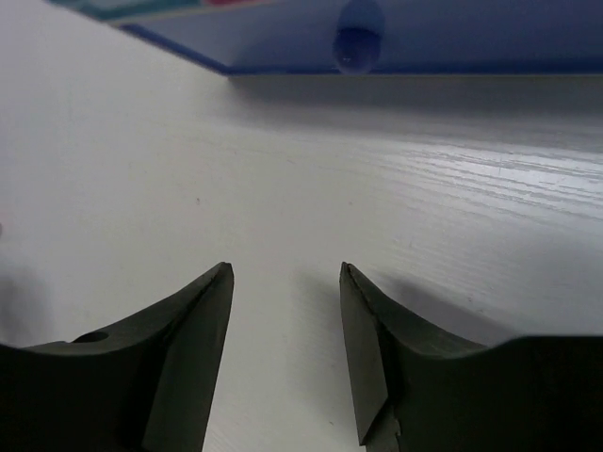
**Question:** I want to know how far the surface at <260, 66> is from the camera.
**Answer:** ~21.0 cm.

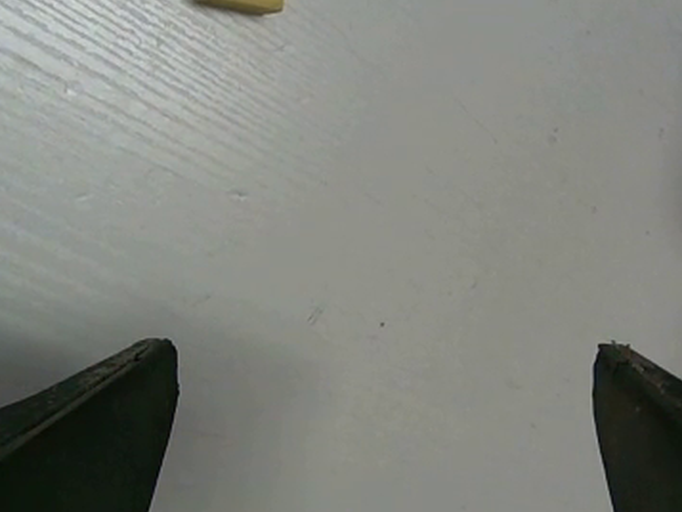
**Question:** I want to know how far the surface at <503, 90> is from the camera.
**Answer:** ~27.8 cm.

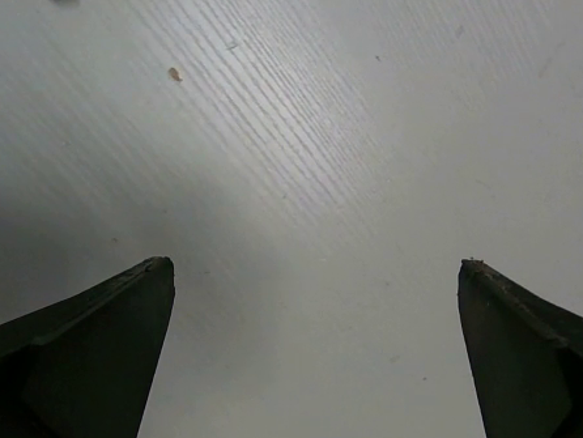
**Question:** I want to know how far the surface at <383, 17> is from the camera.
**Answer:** ~25.6 cm.

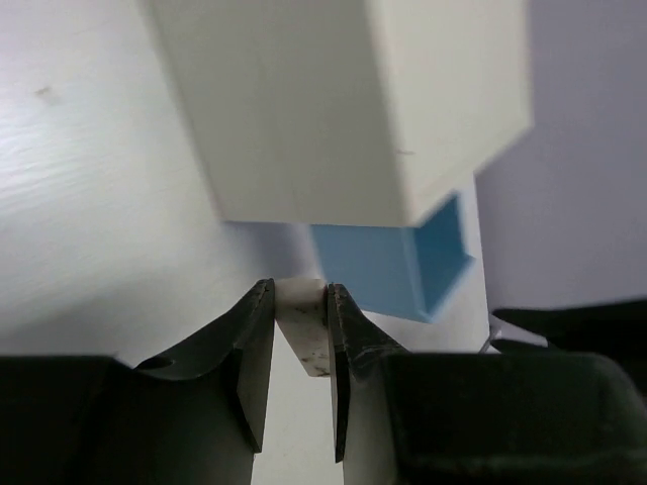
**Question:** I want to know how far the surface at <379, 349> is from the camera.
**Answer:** ~8.4 cm.

